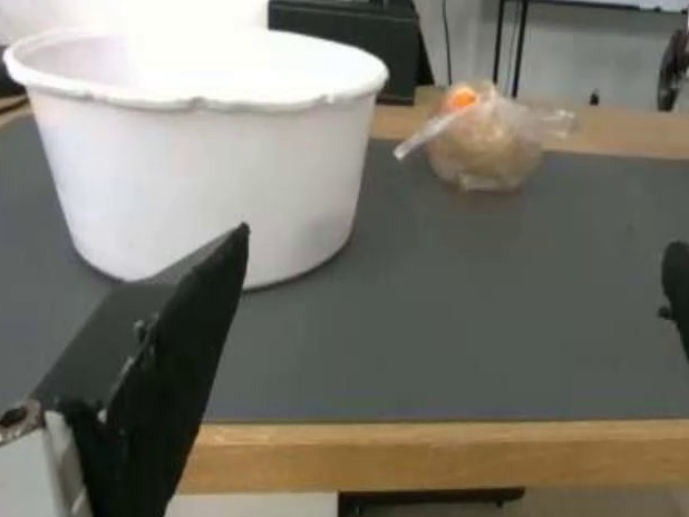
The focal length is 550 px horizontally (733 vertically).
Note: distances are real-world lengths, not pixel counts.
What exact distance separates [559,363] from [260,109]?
0.19 m

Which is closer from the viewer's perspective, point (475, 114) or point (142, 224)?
point (142, 224)

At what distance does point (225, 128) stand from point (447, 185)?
10.27 inches

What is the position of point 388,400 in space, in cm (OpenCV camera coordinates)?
(2.2, 5.1, 26.0)

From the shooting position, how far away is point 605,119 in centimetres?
73.8

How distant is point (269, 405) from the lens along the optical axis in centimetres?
25.7

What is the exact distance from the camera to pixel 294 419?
0.25 meters

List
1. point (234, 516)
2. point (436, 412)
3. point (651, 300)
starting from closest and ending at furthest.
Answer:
point (436, 412), point (651, 300), point (234, 516)

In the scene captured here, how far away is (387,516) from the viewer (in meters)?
1.27

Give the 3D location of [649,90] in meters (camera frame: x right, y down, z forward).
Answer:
(1.882, -0.781, 3.116)

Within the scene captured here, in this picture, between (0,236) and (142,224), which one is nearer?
(142,224)

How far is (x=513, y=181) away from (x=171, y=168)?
11.81 inches

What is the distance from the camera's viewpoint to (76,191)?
0.32 meters

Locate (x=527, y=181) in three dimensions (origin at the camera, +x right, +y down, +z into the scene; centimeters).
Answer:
(17.7, -5.6, 50.1)

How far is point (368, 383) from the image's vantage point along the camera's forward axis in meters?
0.27

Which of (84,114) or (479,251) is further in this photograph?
(479,251)

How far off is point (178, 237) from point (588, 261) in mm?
275

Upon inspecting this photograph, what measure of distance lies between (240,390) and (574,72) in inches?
129.50

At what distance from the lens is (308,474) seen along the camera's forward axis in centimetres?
24.9

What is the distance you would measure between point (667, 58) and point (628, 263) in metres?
2.41

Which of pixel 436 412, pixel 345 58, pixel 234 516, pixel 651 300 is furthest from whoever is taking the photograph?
pixel 234 516

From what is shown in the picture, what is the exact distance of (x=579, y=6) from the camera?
9.207ft

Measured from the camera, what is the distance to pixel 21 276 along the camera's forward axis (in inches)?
13.29
